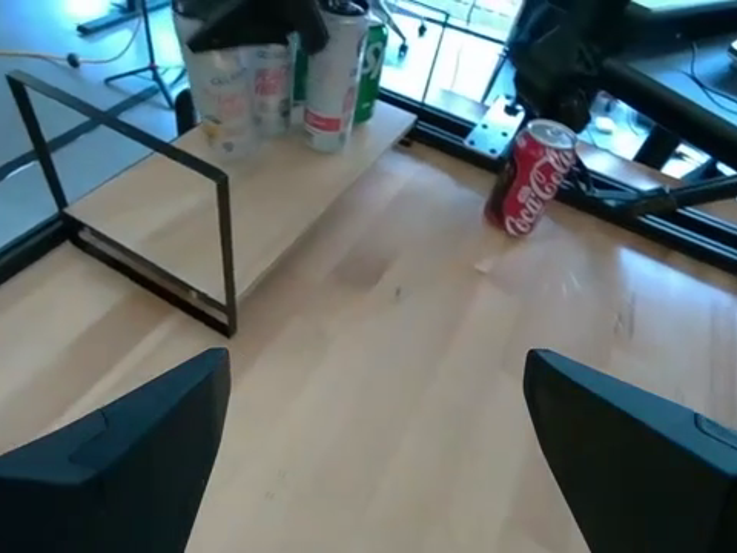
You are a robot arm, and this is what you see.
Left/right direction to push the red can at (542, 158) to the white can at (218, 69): left.
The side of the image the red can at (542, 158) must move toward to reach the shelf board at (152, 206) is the left.
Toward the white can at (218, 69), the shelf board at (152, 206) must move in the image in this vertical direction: up.
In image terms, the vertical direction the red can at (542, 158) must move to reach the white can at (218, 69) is up.
